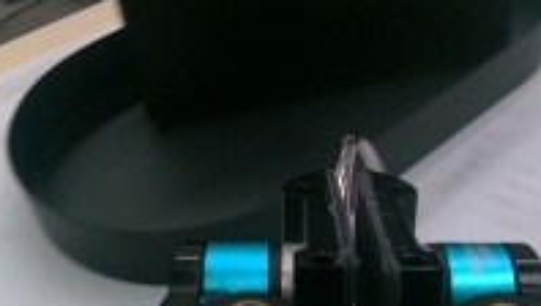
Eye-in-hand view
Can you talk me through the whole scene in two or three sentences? A black tray with a rounded end and a raised rim sits on a pale surface, with a dark, boxy shape standing at its far side. In the foreground is a black gripper with bright blue cylindrical parts on either side and a clear, shiny piece at its tip. A strip of light tan material shows in the top left corner.
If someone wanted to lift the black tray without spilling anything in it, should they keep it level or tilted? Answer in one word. Level
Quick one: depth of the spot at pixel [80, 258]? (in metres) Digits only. 0.226
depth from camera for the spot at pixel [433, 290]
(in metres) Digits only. 0.080
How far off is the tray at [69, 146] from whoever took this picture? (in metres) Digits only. 0.291
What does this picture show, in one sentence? It shows a black gripper with blue cylindrical parts in front of a dark, round-ended tray on a whitish surface.
